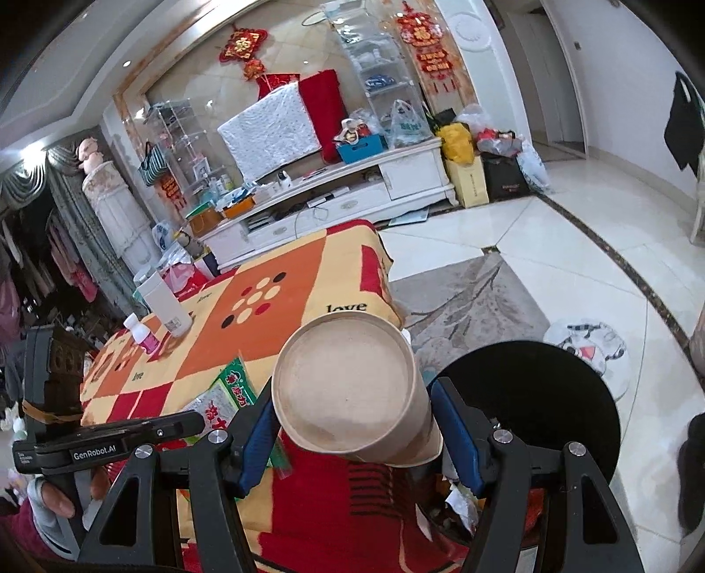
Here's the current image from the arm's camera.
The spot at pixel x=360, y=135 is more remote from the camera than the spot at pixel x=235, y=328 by 996 mm.
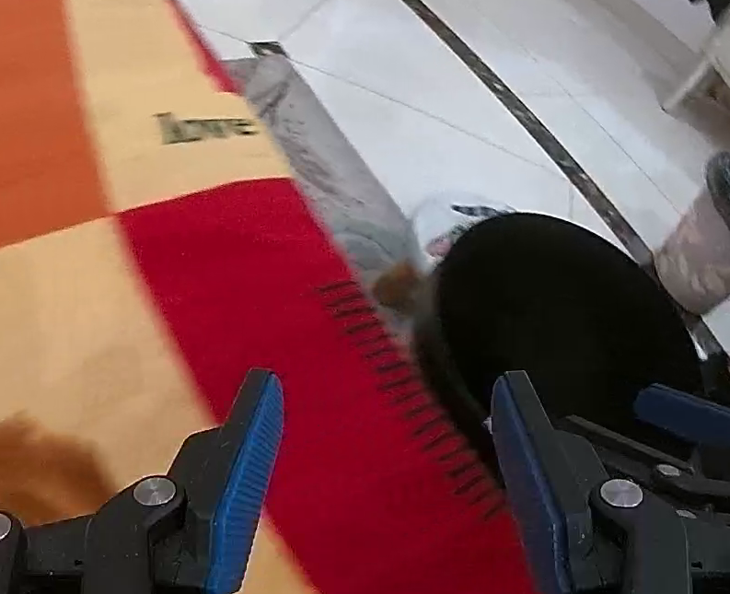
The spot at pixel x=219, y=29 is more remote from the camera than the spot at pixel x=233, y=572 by 1194 mm.
